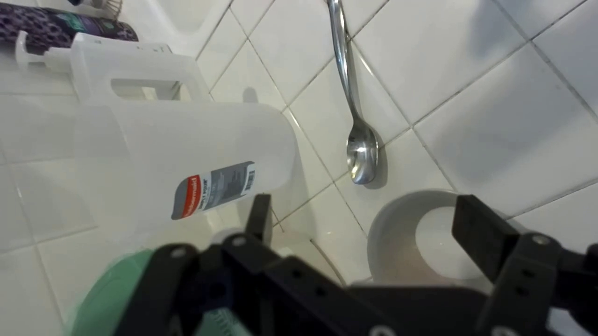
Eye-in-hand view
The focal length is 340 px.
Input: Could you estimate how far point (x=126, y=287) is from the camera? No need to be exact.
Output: approx. 27 centimeters
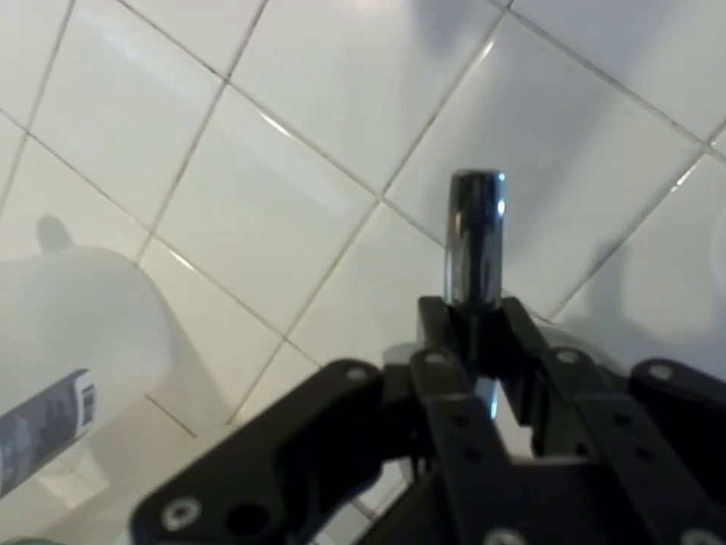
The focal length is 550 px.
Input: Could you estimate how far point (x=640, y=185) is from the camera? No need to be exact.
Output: approx. 26 centimeters
